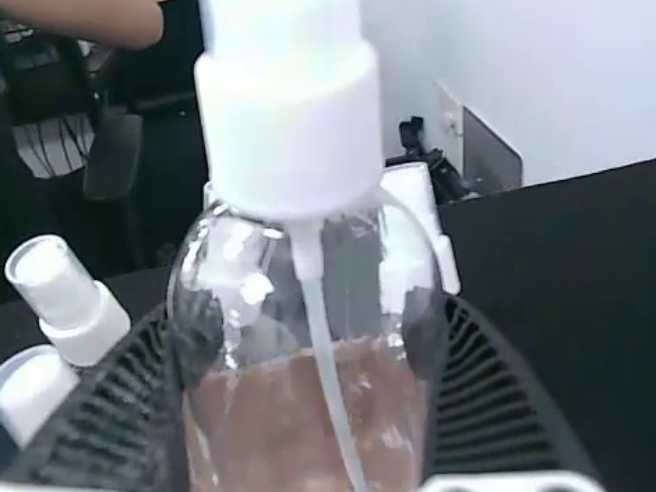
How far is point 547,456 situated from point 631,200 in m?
0.348

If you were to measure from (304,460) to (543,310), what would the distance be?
25.3cm

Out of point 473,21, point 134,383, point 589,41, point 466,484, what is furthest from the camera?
point 473,21

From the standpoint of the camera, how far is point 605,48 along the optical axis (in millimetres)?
690

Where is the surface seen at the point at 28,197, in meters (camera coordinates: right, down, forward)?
(-0.337, -0.055, 0.714)

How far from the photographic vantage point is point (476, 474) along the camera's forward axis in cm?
8.7

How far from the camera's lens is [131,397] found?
0.101 metres

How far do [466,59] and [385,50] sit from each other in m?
0.417

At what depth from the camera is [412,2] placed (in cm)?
117.1

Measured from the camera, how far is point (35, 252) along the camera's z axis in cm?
18.7

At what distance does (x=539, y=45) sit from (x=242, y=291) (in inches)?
32.16

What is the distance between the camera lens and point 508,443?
0.297ft

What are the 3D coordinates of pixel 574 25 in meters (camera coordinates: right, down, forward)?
(0.287, -0.257, 0.729)

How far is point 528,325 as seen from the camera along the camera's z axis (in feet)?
1.071

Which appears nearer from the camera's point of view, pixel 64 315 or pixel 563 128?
pixel 64 315

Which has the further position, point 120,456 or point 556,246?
point 556,246

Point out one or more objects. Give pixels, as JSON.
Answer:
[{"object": "clear bottle", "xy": [295, 424]}]

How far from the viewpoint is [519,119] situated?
3.092 ft
